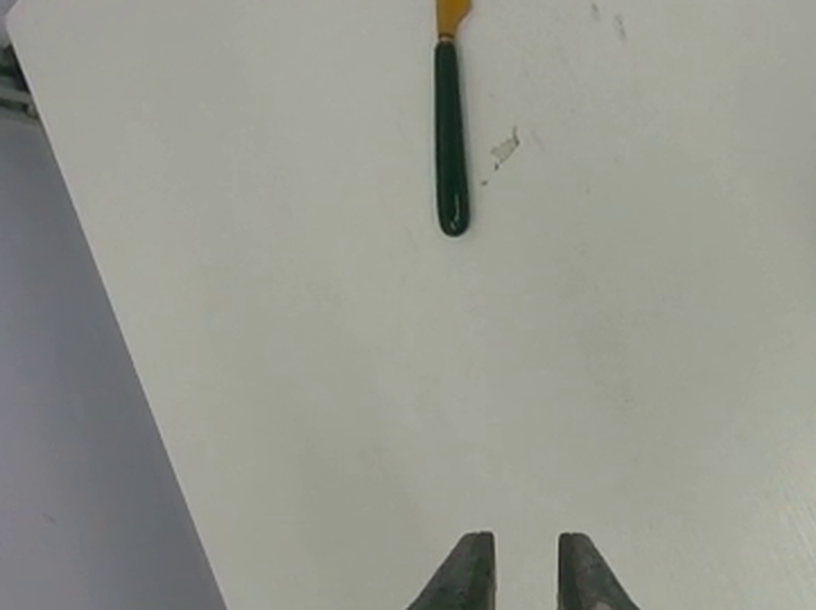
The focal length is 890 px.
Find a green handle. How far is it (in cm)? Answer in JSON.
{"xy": [455, 211], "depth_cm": 38.3}
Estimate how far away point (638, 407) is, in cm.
35.8
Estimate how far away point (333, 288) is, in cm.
43.0
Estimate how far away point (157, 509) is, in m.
0.55
